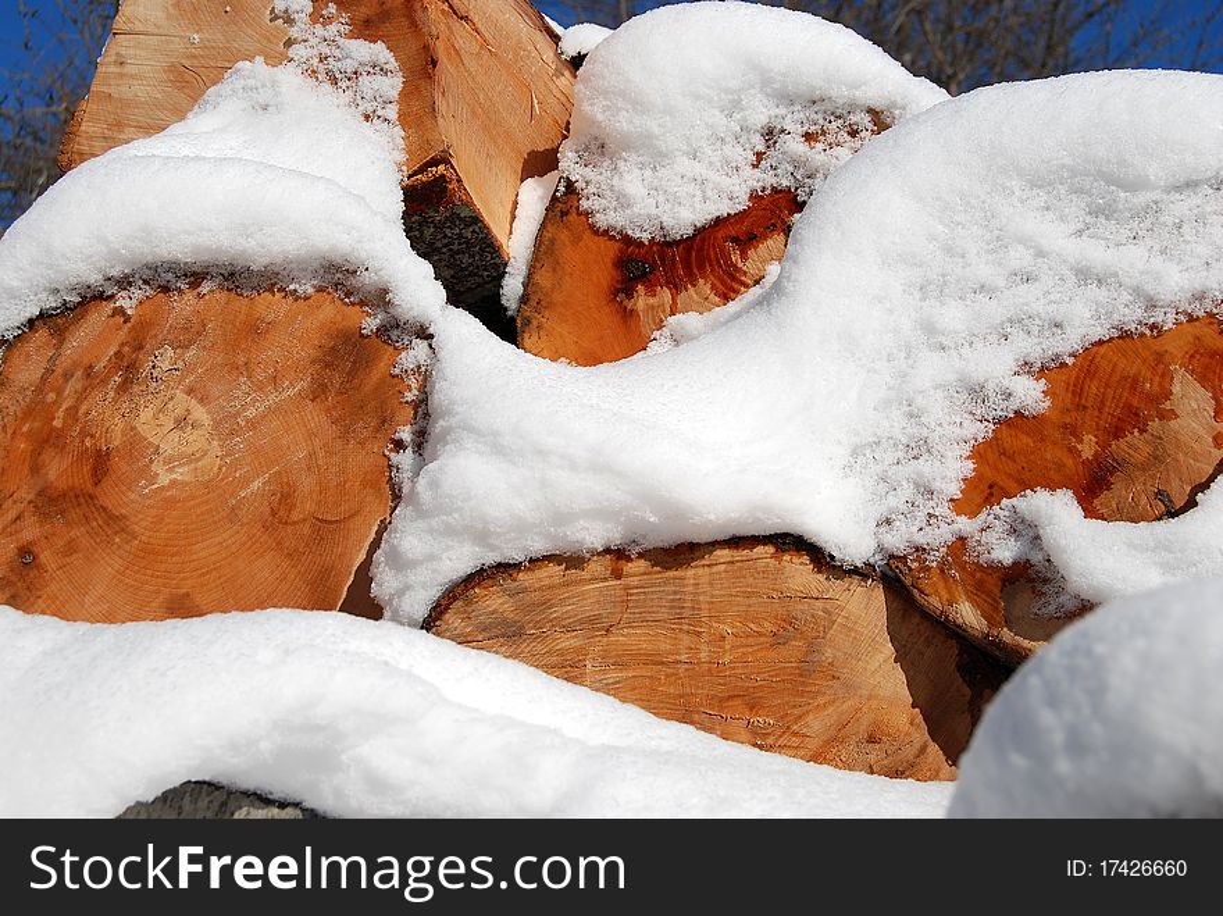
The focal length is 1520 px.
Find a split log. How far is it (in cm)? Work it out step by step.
Pixel: (742, 648)
Opposite edges: (455, 590), (988, 698)
Size in the image = √((988 − 455)² + (698 − 590)²) = 544 px
Physical size ≈ 35.0 cm
Distance from the camera = focal length × physical size / size in the image = 1520 × 35.0 / 544 = 97.8 cm
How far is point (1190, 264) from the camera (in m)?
0.978
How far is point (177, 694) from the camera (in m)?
0.804
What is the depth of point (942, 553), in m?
0.976
